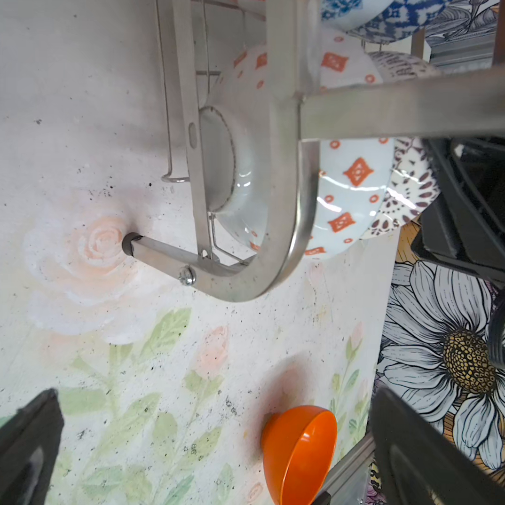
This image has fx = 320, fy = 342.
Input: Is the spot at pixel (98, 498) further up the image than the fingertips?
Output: No.
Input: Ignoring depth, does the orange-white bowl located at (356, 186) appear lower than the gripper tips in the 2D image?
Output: No.
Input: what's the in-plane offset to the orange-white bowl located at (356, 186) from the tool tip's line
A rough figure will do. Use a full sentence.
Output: The gripper is lined up with the orange-white bowl located at (356, 186) once it moves 61 millimeters to the right and 42 millimeters up.
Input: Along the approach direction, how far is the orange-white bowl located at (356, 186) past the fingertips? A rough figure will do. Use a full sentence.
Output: The fingertips would draw even with the orange-white bowl located at (356, 186) after a forward move of 65 millimeters.
